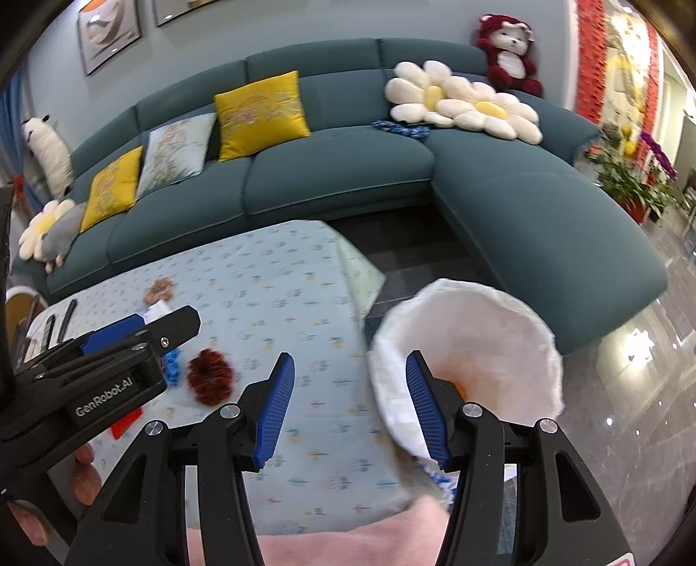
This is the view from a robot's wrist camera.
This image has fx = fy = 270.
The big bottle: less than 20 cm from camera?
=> big bottle not visible
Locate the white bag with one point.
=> 479,344
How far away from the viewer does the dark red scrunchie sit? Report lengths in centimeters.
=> 31.2
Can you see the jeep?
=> no
